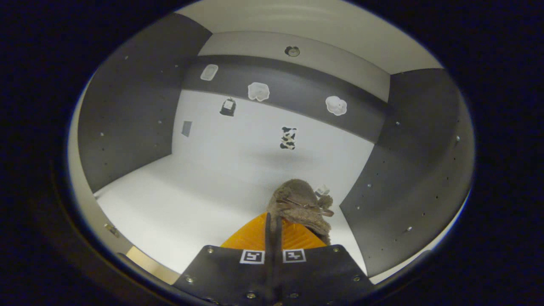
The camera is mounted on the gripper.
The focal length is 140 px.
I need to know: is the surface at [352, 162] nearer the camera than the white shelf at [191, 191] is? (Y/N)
N

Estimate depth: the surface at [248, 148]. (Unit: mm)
about 289 mm

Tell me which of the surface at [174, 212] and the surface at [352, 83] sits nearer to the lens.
the surface at [174, 212]

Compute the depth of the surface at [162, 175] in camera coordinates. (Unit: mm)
about 231 mm

